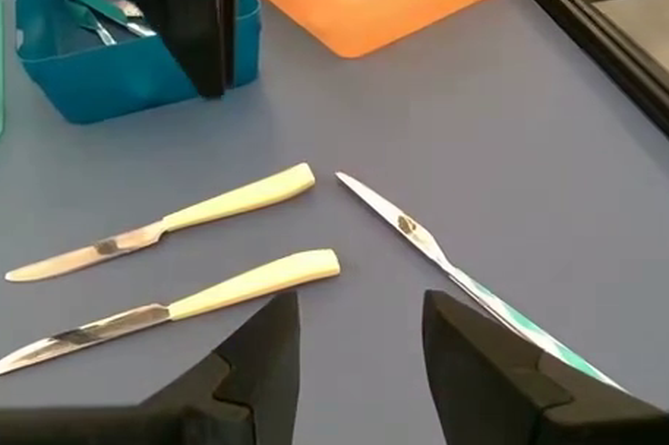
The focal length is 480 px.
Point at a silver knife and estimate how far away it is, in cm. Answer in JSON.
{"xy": [309, 265], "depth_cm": 30.3}
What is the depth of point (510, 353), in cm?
7.5
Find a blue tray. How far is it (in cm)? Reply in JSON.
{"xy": [101, 81], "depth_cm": 36.2}
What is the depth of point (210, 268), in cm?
31.6
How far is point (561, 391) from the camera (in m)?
0.06
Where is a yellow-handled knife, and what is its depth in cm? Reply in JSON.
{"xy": [287, 183], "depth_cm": 34.1}
